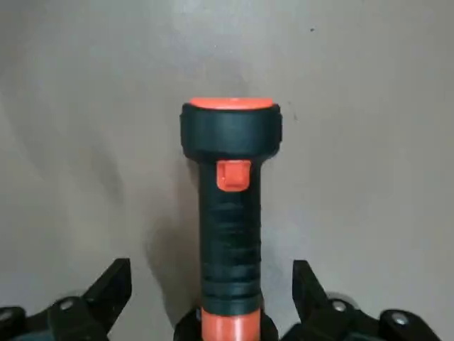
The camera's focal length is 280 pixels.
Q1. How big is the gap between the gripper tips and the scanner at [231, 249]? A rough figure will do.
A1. 3 cm.

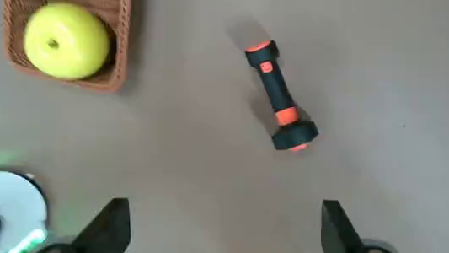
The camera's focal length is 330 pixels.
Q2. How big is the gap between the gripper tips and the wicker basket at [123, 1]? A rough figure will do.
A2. 40 cm.

